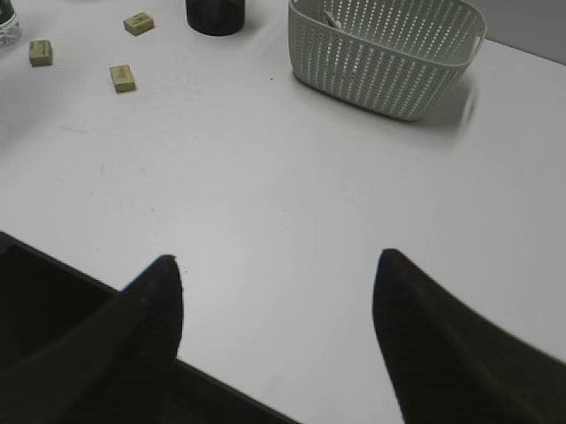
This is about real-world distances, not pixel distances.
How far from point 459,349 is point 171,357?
0.069m

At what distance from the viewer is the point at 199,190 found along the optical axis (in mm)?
412

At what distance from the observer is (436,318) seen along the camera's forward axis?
85mm

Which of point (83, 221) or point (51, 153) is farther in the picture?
point (51, 153)

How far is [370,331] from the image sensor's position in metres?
0.345

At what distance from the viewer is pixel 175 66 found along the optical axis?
0.517 metres

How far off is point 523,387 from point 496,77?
0.590 meters

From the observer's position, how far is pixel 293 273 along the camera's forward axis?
1.211 feet

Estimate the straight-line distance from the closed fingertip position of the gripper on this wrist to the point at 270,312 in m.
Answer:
0.236

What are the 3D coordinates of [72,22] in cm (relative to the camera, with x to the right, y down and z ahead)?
(-26.5, -21.7, 54.7)

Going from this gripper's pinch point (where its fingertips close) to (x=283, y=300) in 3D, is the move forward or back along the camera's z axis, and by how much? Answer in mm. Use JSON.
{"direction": "forward", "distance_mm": 232}

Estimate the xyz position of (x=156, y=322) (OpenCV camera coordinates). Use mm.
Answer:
(-29, 28, 97)

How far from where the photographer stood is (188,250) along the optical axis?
1.222 feet

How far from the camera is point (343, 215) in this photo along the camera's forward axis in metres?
0.411

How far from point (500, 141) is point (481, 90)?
8.9 cm

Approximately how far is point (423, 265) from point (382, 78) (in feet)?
0.652

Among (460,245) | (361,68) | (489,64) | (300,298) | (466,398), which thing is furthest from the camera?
(489,64)

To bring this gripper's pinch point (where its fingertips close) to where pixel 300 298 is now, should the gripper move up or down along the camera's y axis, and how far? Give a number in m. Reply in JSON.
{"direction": "down", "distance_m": 0.059}

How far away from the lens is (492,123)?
51.3 centimetres

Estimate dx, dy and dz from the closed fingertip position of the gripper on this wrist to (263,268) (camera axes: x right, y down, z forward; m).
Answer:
(-0.017, 0.037, 0.248)

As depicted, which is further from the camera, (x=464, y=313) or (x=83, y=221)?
(x=83, y=221)

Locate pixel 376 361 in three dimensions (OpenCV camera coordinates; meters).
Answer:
(0.070, 0.126, 0.332)

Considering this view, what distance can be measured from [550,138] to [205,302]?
1.416 ft

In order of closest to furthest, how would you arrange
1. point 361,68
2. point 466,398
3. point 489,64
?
point 466,398 → point 361,68 → point 489,64

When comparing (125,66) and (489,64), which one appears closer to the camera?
(125,66)

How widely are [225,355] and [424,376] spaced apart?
0.260 m

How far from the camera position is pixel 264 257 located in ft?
1.232
